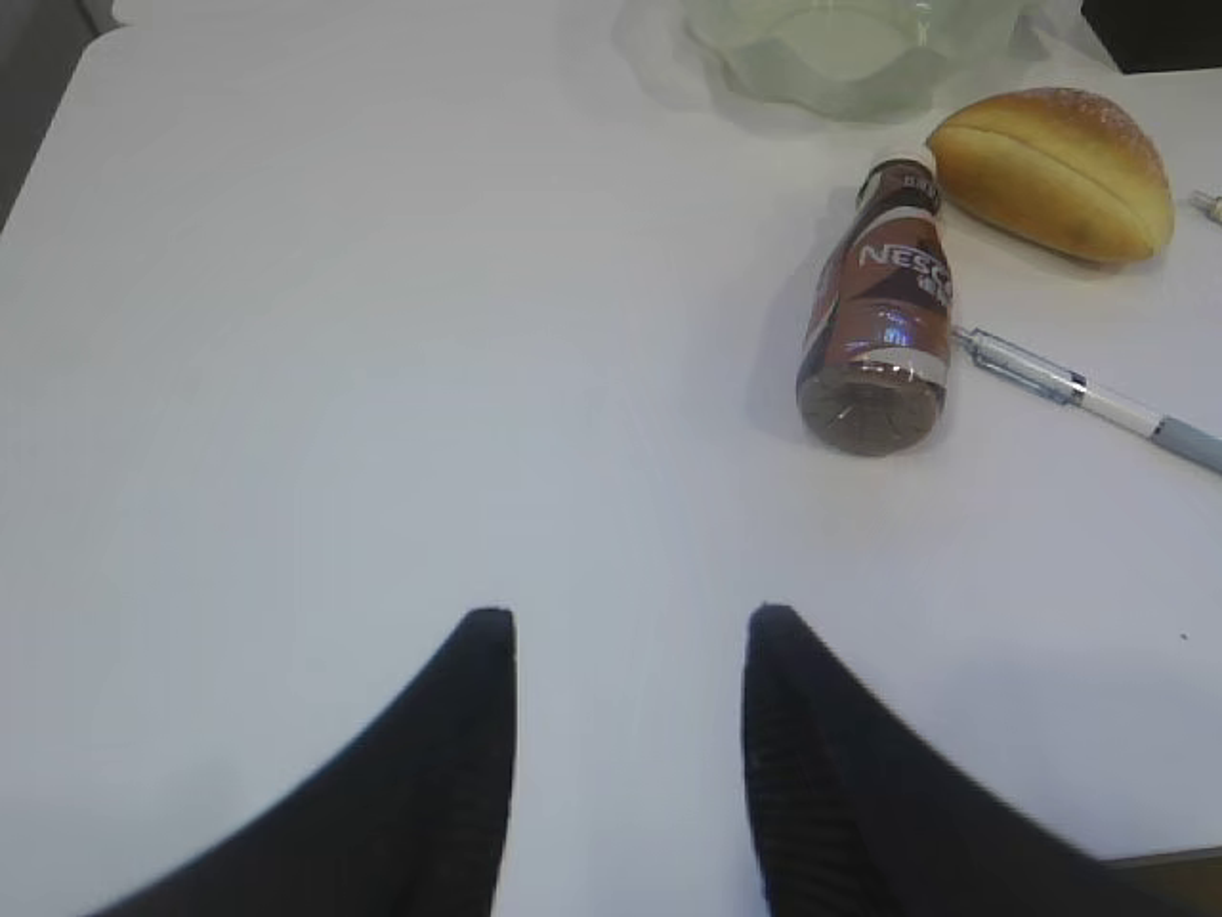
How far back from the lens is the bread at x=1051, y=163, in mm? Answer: The bread at x=1051, y=163 sits about 428 mm away.
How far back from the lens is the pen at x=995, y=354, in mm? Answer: The pen at x=995, y=354 sits about 419 mm away.
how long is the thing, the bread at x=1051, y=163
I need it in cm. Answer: 10.8 cm, roughly.
